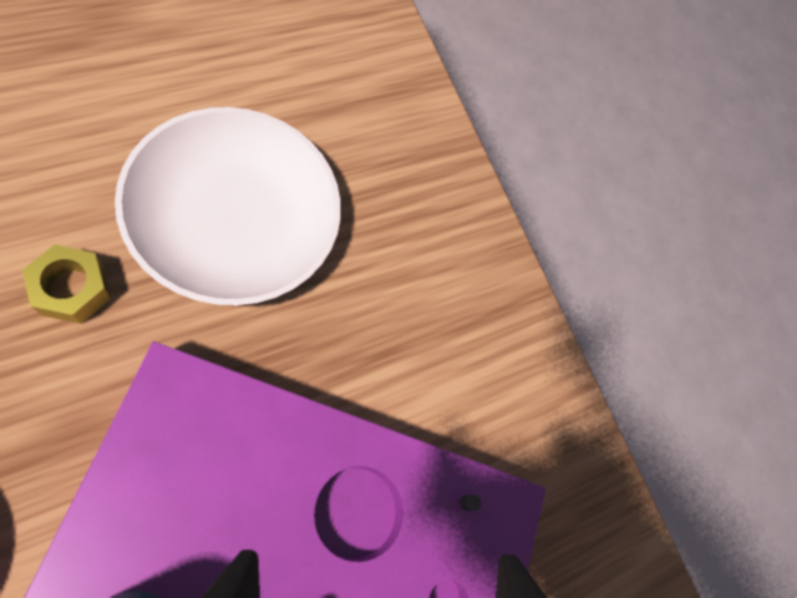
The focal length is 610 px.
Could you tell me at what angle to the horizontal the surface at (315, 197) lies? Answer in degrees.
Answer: 41°
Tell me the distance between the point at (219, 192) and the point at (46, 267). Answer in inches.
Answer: 4in
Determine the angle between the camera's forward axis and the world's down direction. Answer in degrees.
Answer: 22°
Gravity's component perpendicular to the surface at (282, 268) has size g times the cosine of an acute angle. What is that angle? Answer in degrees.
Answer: 35°
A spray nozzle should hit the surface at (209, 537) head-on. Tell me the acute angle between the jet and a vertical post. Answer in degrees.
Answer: 0°
